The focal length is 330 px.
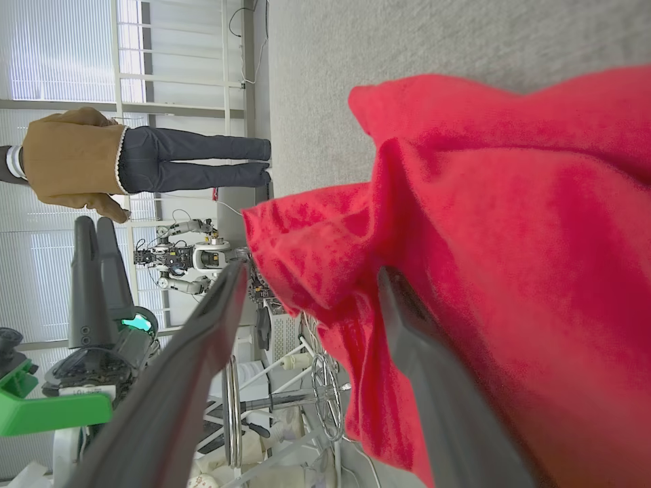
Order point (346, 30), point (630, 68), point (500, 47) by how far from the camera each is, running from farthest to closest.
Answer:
1. point (346, 30)
2. point (500, 47)
3. point (630, 68)

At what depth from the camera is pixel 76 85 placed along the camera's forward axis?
2094mm

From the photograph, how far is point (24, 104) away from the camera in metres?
1.97

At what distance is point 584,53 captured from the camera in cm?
7.7

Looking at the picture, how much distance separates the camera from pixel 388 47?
0.14m

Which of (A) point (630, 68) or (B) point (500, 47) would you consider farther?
(B) point (500, 47)

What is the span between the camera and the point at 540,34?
85 millimetres

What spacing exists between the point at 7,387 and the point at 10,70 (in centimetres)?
278.9

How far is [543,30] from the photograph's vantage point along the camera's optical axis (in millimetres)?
84

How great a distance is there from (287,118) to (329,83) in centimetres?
10.6

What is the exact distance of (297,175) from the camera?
0.29 meters

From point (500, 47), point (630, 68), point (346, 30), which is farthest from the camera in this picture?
point (346, 30)

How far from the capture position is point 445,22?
0.371 feet

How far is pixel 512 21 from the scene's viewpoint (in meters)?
0.09

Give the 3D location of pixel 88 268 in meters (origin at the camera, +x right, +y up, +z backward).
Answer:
(-0.160, -0.017, -0.211)

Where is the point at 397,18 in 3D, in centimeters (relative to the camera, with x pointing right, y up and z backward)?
(3.0, 9.3, -13.8)

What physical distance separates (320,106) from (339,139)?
0.132 ft

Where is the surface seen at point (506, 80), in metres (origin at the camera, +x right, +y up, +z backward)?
(0.051, 0.046, -0.096)

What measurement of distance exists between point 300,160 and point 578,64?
8.65 inches

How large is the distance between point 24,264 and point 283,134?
8.741 feet

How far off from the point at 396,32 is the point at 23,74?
288.0cm
